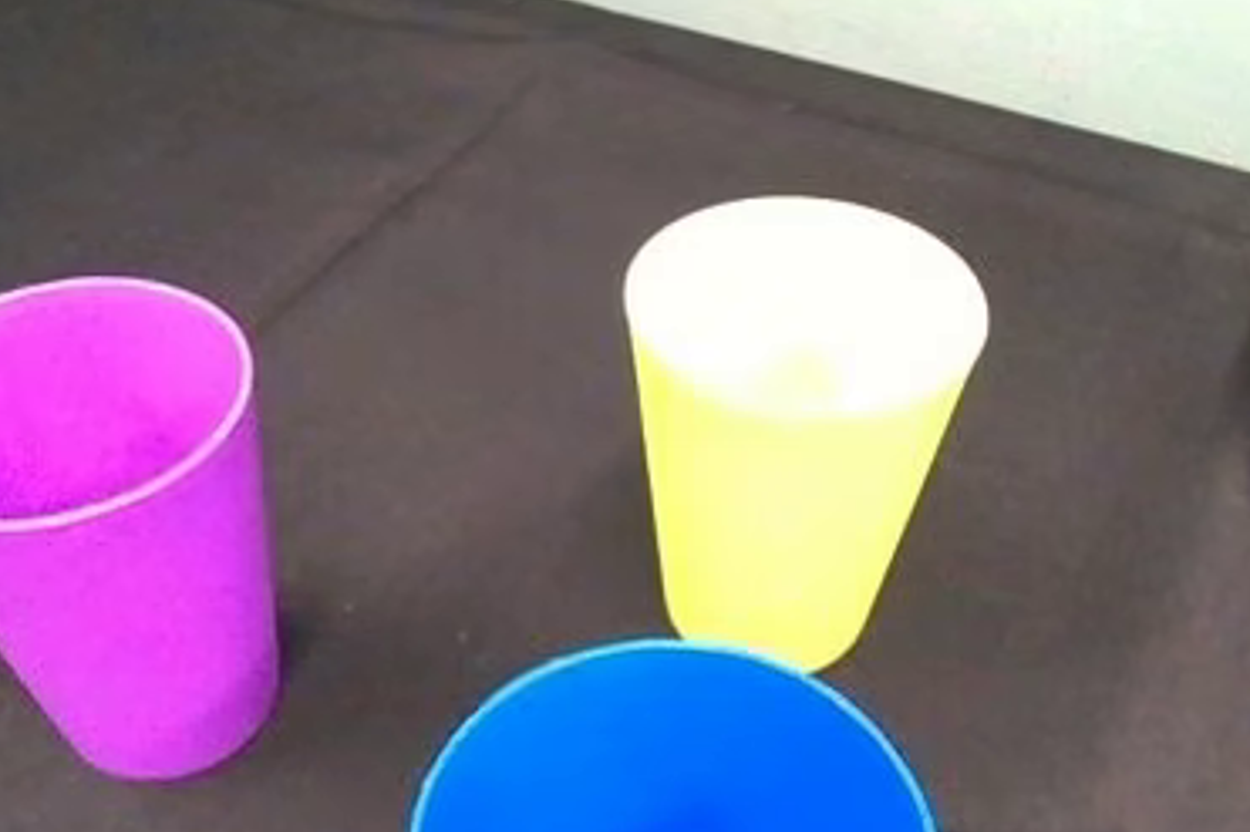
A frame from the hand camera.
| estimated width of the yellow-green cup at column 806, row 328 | 57 mm |
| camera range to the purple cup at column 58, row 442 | 255 mm |
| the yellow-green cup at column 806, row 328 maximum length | 91 mm |
